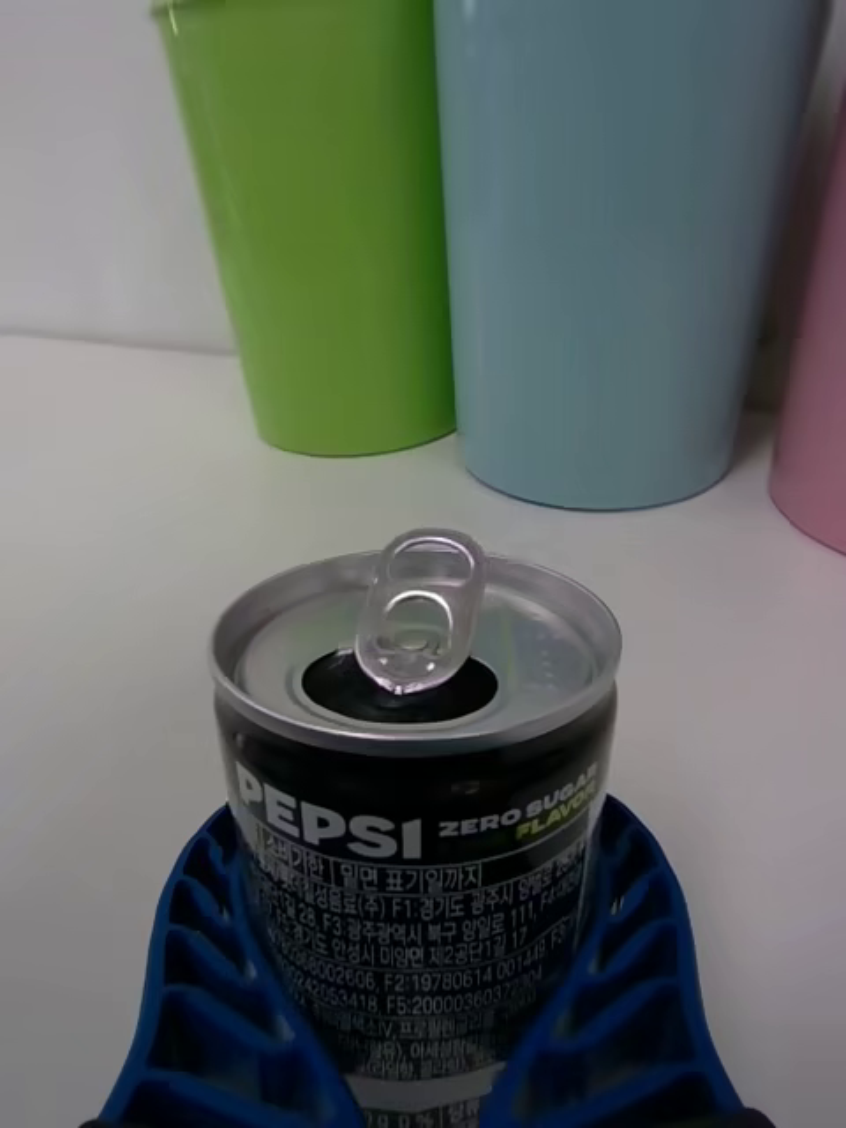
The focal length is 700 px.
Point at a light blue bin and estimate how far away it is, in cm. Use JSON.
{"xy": [612, 221], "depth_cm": 26.0}
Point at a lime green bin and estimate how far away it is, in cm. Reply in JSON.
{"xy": [318, 163], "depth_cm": 32.0}
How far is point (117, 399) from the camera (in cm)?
53.6
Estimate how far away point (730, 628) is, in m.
0.257
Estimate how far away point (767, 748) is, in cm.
21.0
